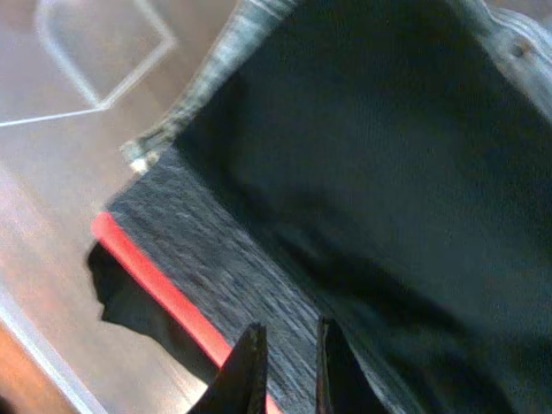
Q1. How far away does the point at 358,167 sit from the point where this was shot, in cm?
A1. 15.6 cm.

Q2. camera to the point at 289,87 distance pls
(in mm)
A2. 160 mm.

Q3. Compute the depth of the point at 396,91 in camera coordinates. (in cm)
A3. 14.9 cm.

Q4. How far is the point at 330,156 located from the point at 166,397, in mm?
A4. 258 mm.

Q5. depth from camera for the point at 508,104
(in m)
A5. 0.148 m.

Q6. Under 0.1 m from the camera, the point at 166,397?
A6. No.

